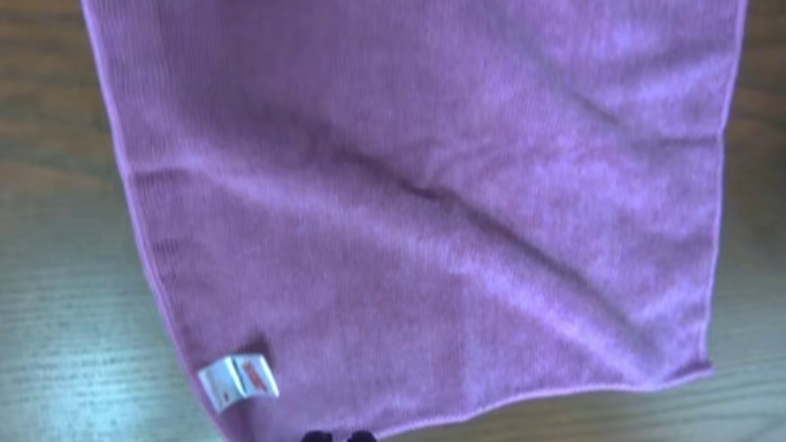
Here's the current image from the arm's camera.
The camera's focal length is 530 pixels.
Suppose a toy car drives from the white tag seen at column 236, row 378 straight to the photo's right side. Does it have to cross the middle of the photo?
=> Yes
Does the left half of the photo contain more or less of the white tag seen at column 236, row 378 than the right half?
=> More
